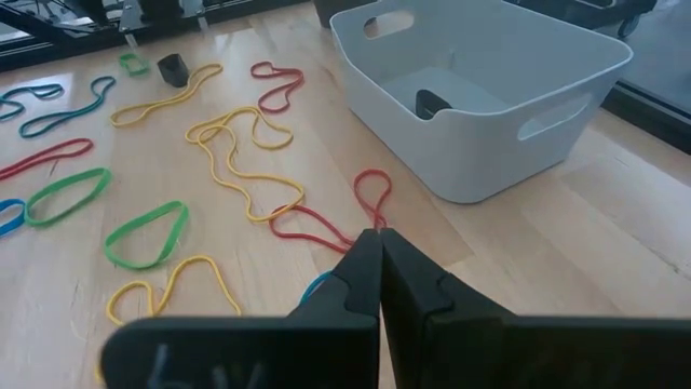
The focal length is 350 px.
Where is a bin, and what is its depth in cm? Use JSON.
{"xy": [487, 88], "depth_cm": 33.9}
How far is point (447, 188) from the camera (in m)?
0.24
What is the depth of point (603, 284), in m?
0.20
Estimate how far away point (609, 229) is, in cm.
22.4
